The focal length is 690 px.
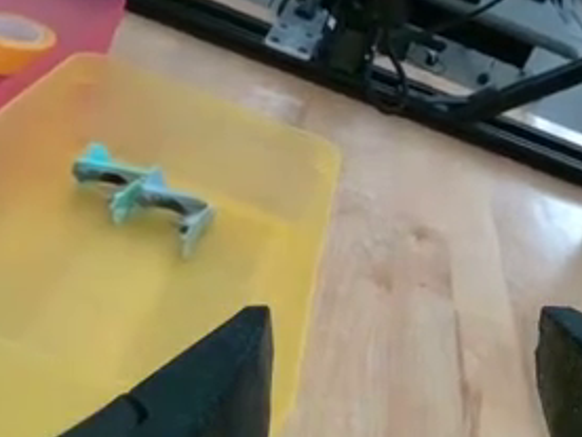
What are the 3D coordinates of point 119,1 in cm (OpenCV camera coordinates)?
(-13.6, -17.3, 54.9)

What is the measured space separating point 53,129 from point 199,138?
9.2 centimetres

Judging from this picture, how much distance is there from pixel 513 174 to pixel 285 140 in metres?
0.326

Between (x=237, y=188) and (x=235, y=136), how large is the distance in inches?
1.48

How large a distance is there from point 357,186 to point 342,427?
251 millimetres

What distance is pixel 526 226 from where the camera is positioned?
1.977 feet

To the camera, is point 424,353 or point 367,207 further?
point 367,207

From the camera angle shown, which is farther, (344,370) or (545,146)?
(545,146)

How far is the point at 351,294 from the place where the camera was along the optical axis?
445 millimetres

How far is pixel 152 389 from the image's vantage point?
0.078 meters

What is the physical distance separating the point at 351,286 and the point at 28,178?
212mm

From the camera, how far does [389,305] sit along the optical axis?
1.467 ft

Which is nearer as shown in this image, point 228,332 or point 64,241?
point 228,332

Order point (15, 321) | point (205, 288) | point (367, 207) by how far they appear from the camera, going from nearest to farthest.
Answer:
point (15, 321) → point (205, 288) → point (367, 207)

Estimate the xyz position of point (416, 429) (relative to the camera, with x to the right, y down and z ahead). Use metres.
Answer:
(0.068, 0.113, 0.365)

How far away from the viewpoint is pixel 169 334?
1.201ft

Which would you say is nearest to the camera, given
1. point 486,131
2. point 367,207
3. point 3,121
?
point 3,121

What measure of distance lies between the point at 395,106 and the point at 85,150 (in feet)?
1.166

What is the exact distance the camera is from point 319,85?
714 mm

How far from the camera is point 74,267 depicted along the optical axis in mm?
385

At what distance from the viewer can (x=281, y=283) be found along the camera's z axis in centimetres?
42.7

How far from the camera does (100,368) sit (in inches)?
13.14

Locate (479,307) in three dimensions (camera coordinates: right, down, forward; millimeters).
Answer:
(134, 63, 477)
